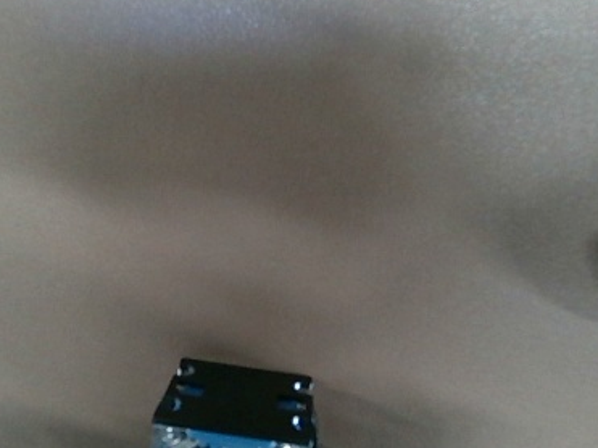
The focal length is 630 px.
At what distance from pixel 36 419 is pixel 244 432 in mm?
64

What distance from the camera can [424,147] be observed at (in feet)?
0.43

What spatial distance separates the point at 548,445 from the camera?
15.0cm

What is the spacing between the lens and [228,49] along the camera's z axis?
4.97 inches

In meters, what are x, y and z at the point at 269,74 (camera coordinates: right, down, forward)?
(-0.006, -0.029, 0.128)

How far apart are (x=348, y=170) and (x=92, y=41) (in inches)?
2.27

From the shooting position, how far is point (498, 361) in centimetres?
14.4

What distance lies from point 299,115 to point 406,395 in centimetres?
7.0

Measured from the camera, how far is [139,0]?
124 mm

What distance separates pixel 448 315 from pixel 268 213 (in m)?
0.05

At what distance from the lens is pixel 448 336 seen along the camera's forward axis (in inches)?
5.61

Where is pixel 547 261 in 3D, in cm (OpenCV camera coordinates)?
(5.3, 0.8, 13.7)

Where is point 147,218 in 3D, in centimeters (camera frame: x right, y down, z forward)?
(-3.3, -0.1, 13.6)

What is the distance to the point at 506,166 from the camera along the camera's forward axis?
0.432 ft

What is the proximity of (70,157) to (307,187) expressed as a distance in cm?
5.1

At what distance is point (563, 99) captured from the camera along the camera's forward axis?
0.420ft

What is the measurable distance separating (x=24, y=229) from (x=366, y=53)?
8.3 centimetres

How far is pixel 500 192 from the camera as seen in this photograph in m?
0.13
